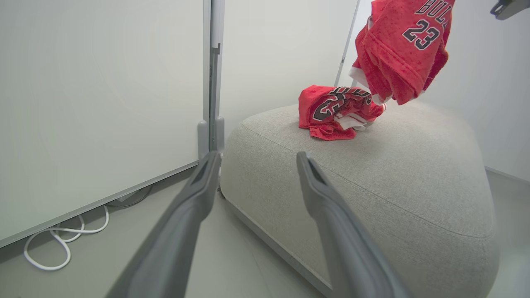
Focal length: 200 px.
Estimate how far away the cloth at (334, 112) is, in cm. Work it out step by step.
True size ≈ 17.6 cm
Opposite edges: (299, 111), (379, 115)
Size in the image = √((379 - 299)² + (115 - 111)²) = 80 px
Depth = focal length × true size / size in the image = 200 × 17.6 / 80 = 44.0 cm
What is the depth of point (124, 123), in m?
0.529
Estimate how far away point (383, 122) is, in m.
0.526
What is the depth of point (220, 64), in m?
0.690
